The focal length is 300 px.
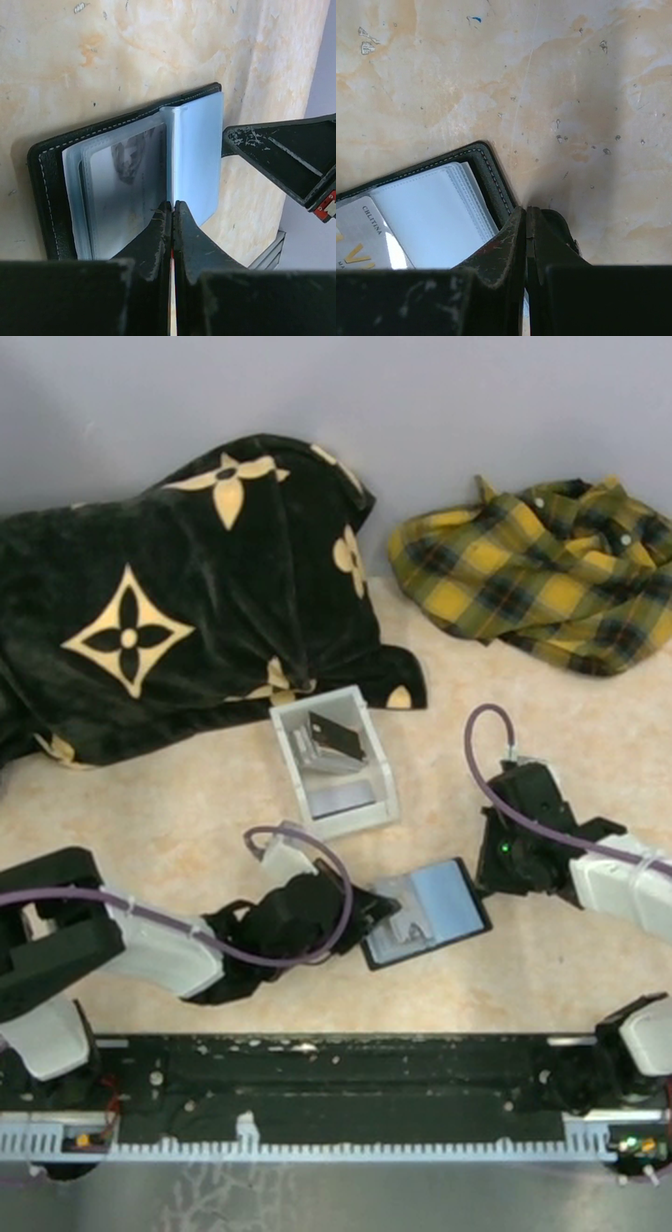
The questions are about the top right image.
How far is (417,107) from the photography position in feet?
0.505

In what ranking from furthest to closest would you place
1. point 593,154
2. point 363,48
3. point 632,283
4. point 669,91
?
point 363,48, point 593,154, point 669,91, point 632,283

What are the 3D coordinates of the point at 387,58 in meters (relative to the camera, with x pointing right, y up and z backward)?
(-0.055, 0.052, -0.150)

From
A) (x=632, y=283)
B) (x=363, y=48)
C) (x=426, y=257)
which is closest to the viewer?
(x=632, y=283)

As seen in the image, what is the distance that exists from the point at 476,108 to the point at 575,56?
0.051 m

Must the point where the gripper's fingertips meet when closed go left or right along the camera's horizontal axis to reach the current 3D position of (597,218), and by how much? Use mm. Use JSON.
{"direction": "right", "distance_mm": 33}

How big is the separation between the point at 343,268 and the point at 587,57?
6.63 inches

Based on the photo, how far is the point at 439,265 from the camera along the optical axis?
180mm

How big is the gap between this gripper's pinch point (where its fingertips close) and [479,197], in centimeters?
2.6

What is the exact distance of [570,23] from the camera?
0.376ft

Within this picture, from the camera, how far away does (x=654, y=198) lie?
0.419ft

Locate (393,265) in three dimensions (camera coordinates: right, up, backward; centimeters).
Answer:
(-6.5, -5.8, -18.6)

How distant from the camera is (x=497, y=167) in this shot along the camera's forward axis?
0.487 ft

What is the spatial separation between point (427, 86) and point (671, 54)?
0.347ft

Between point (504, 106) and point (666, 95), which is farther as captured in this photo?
point (504, 106)

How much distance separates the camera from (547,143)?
13.6 cm

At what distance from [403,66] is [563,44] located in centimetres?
7.7

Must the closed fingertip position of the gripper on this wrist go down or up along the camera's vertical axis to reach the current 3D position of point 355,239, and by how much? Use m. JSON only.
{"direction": "down", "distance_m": 0.019}

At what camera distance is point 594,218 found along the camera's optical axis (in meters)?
0.142

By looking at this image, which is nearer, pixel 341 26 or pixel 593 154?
pixel 593 154

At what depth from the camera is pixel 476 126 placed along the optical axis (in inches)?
5.75

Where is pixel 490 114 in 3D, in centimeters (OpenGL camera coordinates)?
(-0.6, 2.5, -14.1)

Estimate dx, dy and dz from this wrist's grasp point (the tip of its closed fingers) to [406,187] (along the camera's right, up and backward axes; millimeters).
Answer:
(-65, 11, -22)

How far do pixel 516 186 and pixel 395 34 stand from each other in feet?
0.293

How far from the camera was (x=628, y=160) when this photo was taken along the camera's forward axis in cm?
12.5

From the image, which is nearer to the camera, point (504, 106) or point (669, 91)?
point (669, 91)

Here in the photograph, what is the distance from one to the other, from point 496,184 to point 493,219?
0.019m
